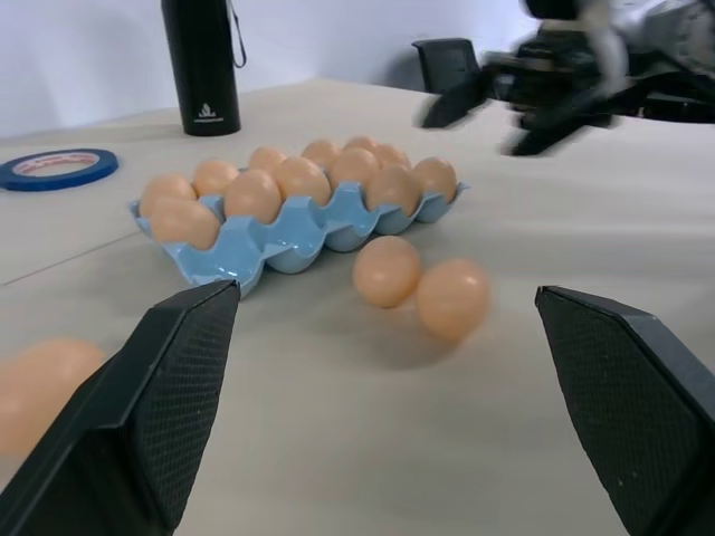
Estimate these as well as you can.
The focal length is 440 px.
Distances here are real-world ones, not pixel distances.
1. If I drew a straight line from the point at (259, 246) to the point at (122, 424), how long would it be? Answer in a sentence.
The distance of the point at (259, 246) from the point at (122, 424) is about 22.7 cm.
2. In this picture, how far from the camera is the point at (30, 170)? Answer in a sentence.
Relative to the camera, the point at (30, 170) sits at a depth of 46.0 cm.
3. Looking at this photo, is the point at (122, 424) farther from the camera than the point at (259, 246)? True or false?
false
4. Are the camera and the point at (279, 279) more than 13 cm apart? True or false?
true
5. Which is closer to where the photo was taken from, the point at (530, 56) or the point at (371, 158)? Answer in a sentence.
Weighing the point at (530, 56) against the point at (371, 158) for camera distance, the nearer is the point at (530, 56).
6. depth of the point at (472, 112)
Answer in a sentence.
The distance between the lens and the point at (472, 112) is 33.6 cm.
